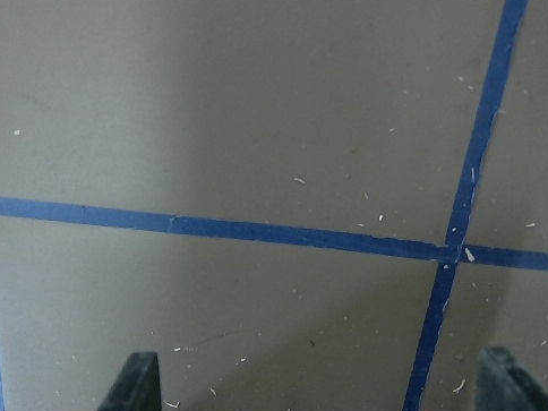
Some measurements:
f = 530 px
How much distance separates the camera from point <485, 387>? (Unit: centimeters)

roughly 13.2 cm

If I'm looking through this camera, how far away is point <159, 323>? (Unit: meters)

roughly 0.283 m

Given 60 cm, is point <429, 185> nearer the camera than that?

yep

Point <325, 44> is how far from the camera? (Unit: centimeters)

roughly 23.4 cm

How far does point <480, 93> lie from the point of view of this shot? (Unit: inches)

roughly 9.4 in

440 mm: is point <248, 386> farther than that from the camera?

nope

